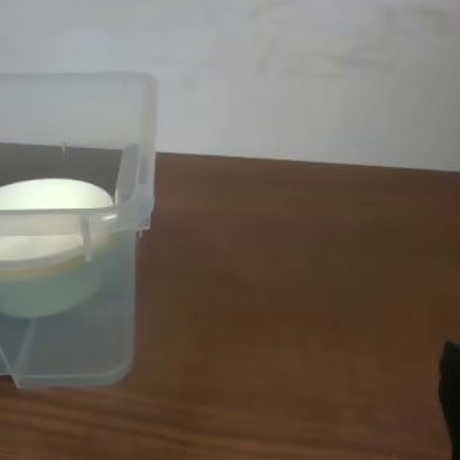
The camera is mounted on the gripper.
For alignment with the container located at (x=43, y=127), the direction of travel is left.
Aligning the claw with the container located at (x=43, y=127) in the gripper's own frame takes 15 cm left and 6 cm down.
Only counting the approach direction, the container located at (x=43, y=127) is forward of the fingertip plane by 38 cm.
